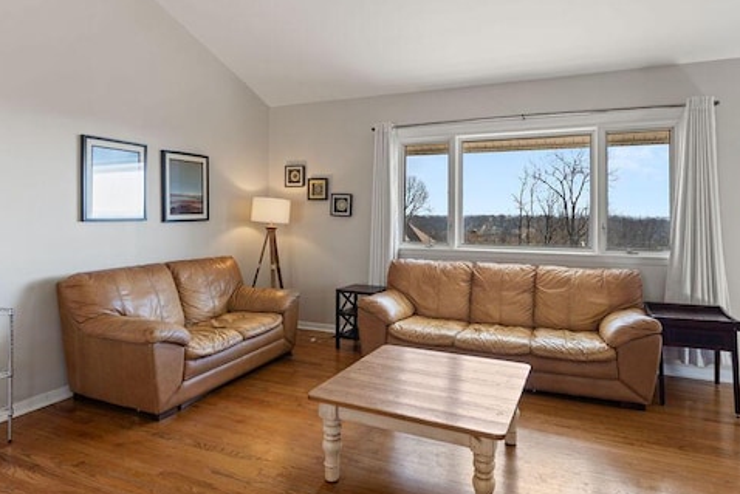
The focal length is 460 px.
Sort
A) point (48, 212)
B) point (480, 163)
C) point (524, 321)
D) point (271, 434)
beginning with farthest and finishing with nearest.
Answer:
point (480, 163)
point (524, 321)
point (48, 212)
point (271, 434)

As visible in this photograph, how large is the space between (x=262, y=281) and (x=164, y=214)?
4.75ft

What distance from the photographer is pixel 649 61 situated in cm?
353

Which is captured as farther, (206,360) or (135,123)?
(135,123)

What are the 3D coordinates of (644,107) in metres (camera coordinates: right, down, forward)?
(2.25, -1.14, 3.64)

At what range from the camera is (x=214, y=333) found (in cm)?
337

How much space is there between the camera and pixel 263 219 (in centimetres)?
471

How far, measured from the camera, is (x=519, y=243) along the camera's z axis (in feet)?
14.0

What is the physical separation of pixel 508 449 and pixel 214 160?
3.65 meters

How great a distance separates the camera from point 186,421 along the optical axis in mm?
2873

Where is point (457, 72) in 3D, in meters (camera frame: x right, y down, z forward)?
(0.80, -1.58, 4.07)

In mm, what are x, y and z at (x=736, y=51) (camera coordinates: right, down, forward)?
(2725, -1451, 3284)

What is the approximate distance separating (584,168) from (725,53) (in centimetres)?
126

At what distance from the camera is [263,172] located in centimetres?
522

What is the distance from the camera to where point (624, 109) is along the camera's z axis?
3703 mm

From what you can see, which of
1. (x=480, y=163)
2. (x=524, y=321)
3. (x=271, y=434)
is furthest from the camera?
(x=480, y=163)

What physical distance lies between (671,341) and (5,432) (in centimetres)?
421

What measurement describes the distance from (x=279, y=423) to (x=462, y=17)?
3119 mm

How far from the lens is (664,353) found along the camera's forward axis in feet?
11.8

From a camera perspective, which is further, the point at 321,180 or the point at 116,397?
the point at 321,180

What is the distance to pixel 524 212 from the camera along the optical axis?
4.26m

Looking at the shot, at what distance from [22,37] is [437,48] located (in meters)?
2.93
